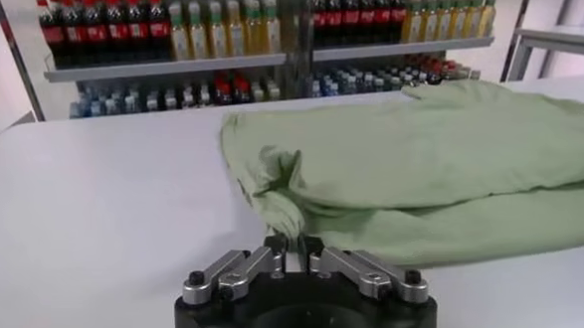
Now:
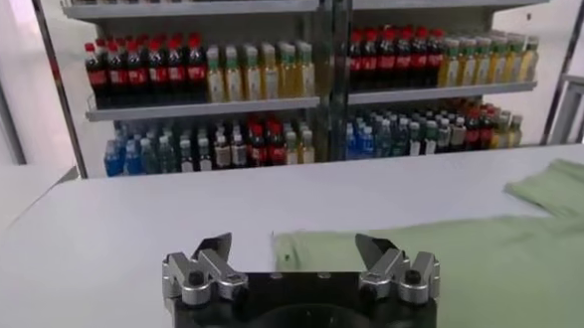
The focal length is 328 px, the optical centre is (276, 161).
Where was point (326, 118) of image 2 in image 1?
[295, 78]
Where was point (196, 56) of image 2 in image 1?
[158, 11]
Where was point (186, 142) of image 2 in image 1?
[153, 102]
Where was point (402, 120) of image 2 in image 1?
[367, 77]
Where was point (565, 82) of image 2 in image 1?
[518, 36]
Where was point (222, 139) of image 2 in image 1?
[189, 98]
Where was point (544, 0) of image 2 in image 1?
out of view
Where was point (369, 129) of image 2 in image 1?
[335, 86]
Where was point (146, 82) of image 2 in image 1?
[107, 40]
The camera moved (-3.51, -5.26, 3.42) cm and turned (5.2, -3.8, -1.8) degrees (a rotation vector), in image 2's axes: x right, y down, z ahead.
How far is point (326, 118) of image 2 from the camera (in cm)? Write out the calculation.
Match in image 1: (295, 78)
Lens distortion: small
Without the rotation = (295, 78) rotated by (-5.2, 3.8, 1.8) degrees = (319, 110)
Shift in y = 110 − 118 = -8 px, too small to triangulate
Depth ≈ 127.9 cm
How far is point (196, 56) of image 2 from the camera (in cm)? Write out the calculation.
Match in image 1: (158, 11)
Lens distortion: small
Without the rotation = (158, 11) rotated by (-5.2, 3.8, 1.8) degrees = (190, 45)
Shift in y = 45 − 56 = -11 px
Pixels from centre = 45 − 161 = -116 px
Depth = (focal length × move down − pixels from centre × move ahead) ÷ shift = (328 × (-5.26) − (-116) × 3.42) ÷ (-11) = (-1725.28 − (-396.72)) ÷ (-11) = -1328.56 ÷ (-11) = 120.8 cm
